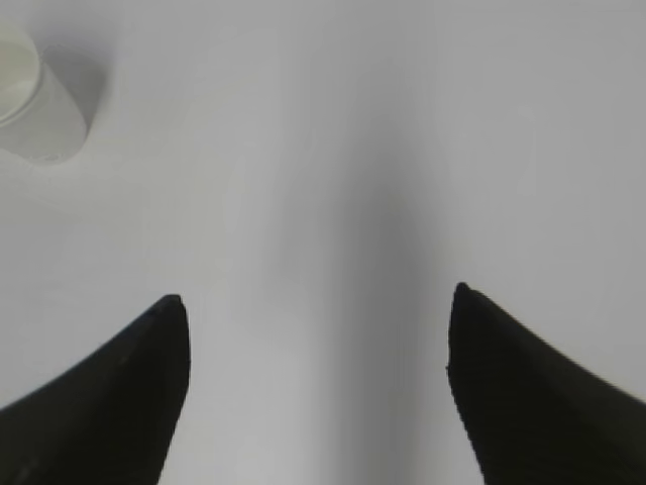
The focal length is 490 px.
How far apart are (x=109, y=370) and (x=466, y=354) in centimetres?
7.2

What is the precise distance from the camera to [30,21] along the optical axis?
1.200 ft

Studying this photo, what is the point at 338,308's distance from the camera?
0.35 meters

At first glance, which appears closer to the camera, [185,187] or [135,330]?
[135,330]

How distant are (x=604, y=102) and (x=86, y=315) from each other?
0.41 metres

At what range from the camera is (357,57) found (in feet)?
1.24

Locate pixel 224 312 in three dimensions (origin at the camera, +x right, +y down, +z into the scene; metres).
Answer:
(-0.070, 0.062, 0.346)

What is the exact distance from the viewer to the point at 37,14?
1.205 feet

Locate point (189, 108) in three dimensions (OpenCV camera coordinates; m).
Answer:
(-0.100, -0.085, 0.366)

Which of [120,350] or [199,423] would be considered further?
[199,423]

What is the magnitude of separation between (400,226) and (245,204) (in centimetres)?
11.4

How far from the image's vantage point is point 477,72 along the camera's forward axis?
38.0 centimetres

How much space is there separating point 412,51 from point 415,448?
287mm

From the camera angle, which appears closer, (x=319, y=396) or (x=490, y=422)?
(x=490, y=422)

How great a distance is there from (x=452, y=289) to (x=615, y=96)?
0.20m

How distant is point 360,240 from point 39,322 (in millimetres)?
225

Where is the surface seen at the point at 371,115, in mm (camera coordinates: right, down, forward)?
(35, -82, 373)

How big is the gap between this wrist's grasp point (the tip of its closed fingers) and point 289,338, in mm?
232

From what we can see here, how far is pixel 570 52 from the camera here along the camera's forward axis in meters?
0.39

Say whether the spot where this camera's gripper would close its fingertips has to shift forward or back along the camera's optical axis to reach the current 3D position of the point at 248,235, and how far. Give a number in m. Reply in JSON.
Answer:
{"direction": "forward", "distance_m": 0.233}

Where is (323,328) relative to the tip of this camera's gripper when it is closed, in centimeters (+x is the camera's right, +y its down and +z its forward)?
(0.0, 4.8, 22.7)

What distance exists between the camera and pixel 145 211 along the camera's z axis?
1.155 feet

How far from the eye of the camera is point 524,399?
0.08 metres

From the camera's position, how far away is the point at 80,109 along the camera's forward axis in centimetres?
35.7

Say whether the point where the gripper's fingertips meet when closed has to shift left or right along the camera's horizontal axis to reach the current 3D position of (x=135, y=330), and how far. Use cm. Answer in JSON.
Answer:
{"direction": "left", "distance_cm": 3.7}
